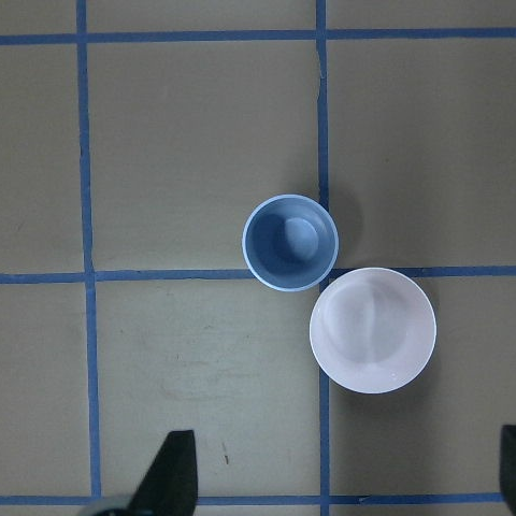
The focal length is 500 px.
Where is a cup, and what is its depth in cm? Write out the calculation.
Position in the image: (289, 244)
Edge pixels: (290, 195), (290, 290)
Span in pixels = 290 - 195 = 95 px
Real span ≈ 8.9 cm
Depth = focal length · real span / span in pixels = 500 · 8.9 / 95 = 46.8 cm
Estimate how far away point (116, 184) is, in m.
0.51
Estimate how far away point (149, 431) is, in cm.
52.9
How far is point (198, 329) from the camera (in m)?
0.52
